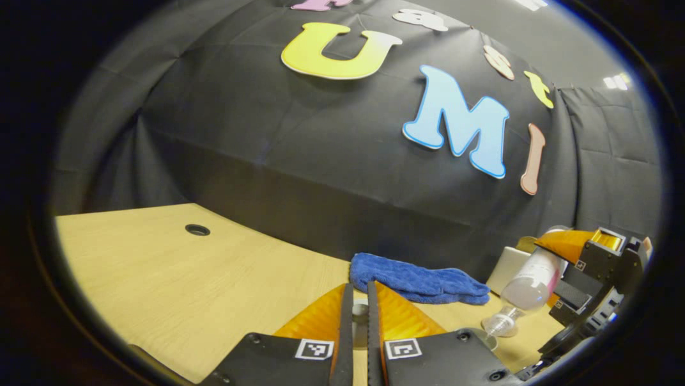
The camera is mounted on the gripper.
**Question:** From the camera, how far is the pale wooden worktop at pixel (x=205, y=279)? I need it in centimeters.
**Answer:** Close to 21.5 centimeters.

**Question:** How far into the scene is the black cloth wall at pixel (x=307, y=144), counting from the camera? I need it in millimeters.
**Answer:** 493 millimeters, roughly.

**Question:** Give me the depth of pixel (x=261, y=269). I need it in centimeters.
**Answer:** Pixel (x=261, y=269) sits about 31.6 centimeters away.

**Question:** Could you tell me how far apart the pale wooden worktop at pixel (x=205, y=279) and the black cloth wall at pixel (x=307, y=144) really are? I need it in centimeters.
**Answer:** 40.3 centimeters or so.

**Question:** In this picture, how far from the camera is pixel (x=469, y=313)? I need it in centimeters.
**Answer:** 29.5 centimeters, roughly.

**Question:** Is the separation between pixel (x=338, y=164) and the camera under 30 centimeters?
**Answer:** Nope

